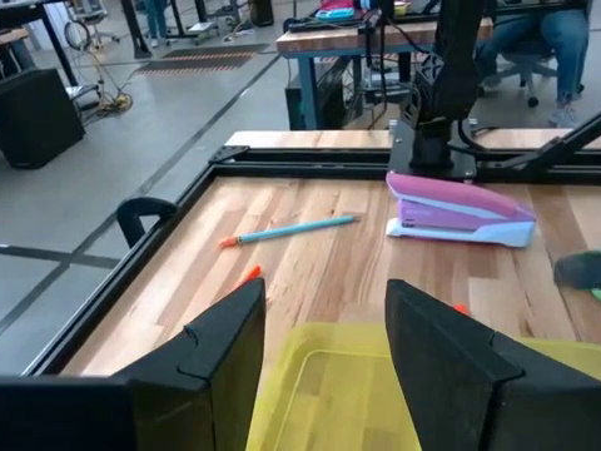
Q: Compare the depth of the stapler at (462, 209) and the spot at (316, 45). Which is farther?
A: The spot at (316, 45).
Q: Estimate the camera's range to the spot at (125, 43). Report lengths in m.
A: ~5.916 m.
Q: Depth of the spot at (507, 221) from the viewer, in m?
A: ~0.462 m.
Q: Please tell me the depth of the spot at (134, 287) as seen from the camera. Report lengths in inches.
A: ~20.3 in.
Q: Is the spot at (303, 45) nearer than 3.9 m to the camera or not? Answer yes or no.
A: Yes.
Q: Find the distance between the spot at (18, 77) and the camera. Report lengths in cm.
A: ~318.3 cm.
